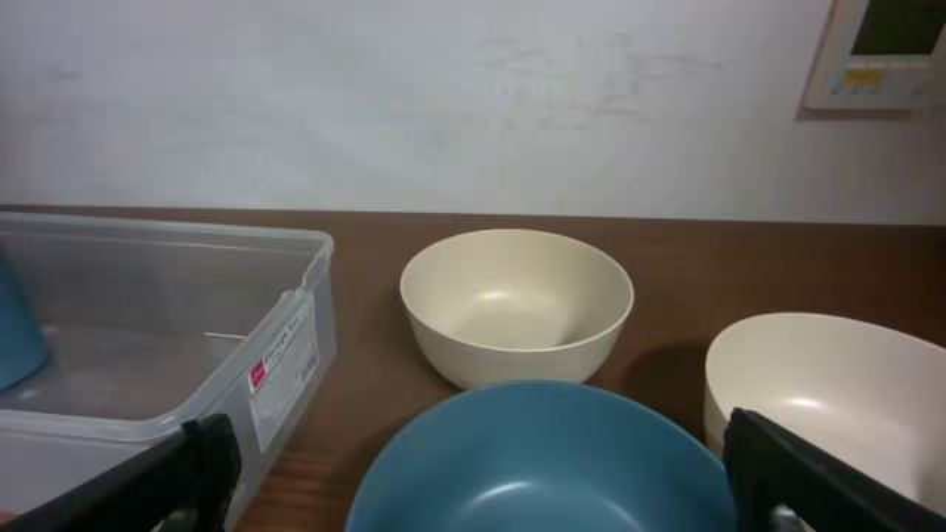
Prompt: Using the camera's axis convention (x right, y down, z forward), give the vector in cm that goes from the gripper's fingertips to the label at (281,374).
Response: -10.9, 3.0, 18.5

